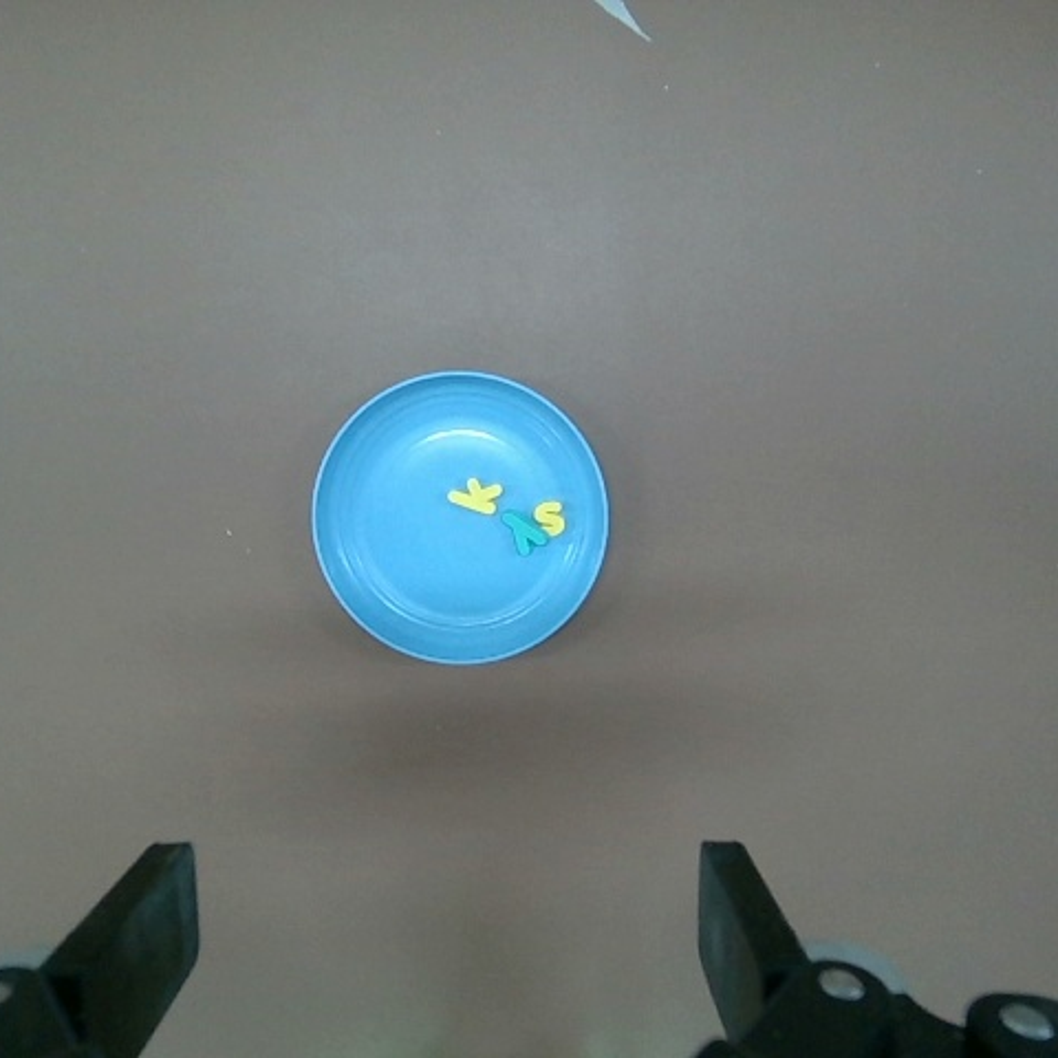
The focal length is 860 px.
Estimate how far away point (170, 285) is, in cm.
56.9
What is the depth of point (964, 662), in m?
0.608
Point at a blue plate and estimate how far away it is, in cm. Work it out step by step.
Location: (391, 576)
Opposite edges: (355, 413), (566, 623)
Apparent size = √((566 - 355)² + (623 - 413)²) = 298 px
Real size ≈ 19.9 cm
Distance = focal length × real size / apparent size = 860 × 19.9 / 298 = 57.4 cm
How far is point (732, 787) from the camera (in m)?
0.622
